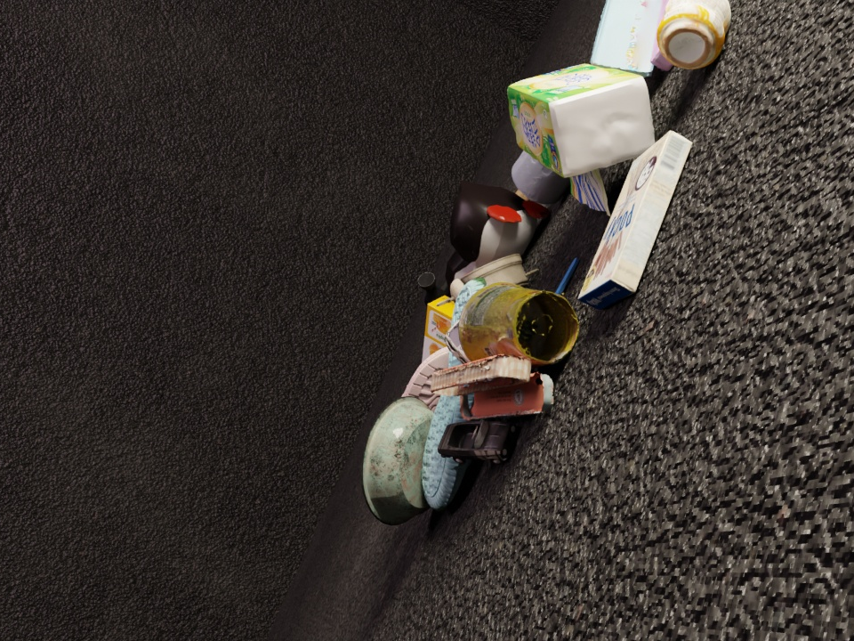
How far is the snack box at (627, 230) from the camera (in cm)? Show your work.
Edges: (672, 130), (599, 309)
True size: about 16.9 cm
Size in the image = sqrt((672 - 599)^2 + (309 - 130)^2) = 193 px
Focal length: about 820 px
Distance from the camera = focal length * true size / size in the image = 820 * 16.9 / 193 = 71.8 cm
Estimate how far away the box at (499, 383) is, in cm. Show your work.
Edges: (432, 392), (553, 382)
True size: about 11.9 cm
Size in the image = sqrt((553 - 432)^2 + (392 - 382)^2) = 121 px
Distance from the camera = focal length * true size / size in the image = 820 * 11.9 / 121 = 80.6 cm
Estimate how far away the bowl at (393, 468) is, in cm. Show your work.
Edges: (400, 397), (393, 525)
True size: about 15.6 cm
Size in the image = sqrt((400 - 393)^2 + (525 - 397)^2) = 128 px
Distance from the camera = focal length * true size / size in the image = 820 * 15.6 / 128 = 99.9 cm
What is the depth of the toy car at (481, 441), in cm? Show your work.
Edges: (441, 437), (515, 444)
True size: about 7.5 cm
Size in the image = sqrt((515 - 441)^2 + (444 - 437)^2) = 74 px
Distance from the camera = focal length * true size / size in the image = 820 * 7.5 / 74 = 83.1 cm
